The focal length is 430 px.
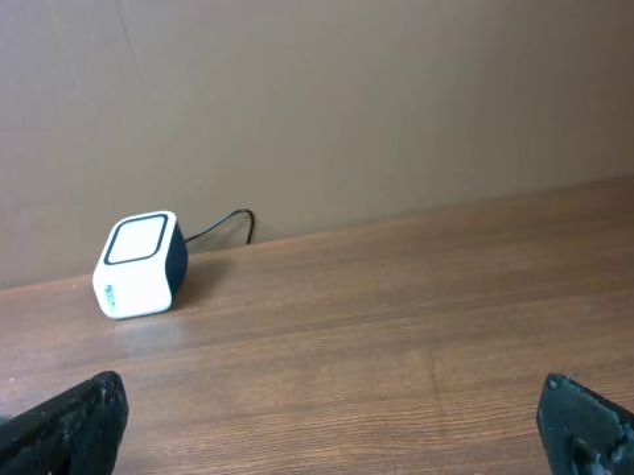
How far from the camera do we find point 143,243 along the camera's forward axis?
0.53 m

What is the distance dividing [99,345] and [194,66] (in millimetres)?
354

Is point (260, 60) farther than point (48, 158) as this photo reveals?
No

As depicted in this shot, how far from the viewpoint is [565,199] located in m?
0.57

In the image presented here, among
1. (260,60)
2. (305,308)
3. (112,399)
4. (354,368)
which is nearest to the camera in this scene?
(112,399)

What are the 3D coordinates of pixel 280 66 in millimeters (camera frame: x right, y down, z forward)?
(-46, -218, 547)

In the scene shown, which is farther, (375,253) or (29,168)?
(29,168)

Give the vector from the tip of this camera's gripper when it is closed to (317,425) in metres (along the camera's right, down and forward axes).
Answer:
(-0.003, 0.106, 0.225)

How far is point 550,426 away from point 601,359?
0.29 metres

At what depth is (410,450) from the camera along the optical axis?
28.4cm

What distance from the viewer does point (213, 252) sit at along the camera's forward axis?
64.8 cm

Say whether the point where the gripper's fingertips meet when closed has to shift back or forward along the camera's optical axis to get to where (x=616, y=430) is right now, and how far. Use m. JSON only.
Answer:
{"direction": "back", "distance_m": 0.026}

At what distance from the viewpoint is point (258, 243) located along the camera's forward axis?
659 mm

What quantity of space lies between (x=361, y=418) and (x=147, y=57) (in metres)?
0.49

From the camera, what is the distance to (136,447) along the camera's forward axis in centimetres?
33.6

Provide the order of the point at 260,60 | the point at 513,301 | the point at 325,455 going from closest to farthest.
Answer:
the point at 325,455 < the point at 513,301 < the point at 260,60

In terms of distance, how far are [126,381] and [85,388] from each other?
37.4 centimetres

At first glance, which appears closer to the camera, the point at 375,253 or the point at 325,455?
the point at 325,455

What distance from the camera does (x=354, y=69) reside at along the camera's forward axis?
1.794ft

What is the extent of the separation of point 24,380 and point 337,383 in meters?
0.33

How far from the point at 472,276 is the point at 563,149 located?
0.28 m

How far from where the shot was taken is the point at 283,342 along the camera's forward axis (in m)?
0.42

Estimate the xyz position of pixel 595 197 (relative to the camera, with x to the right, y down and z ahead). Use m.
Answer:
(0.377, -0.055, 0.563)

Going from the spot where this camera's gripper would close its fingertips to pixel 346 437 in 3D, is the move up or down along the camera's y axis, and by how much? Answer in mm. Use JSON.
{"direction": "down", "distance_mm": 108}

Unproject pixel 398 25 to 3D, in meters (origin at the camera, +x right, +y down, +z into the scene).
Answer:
(0.101, -0.262, 0.523)

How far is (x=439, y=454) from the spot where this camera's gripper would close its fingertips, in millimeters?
225

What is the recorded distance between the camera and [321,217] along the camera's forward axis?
63.9 cm
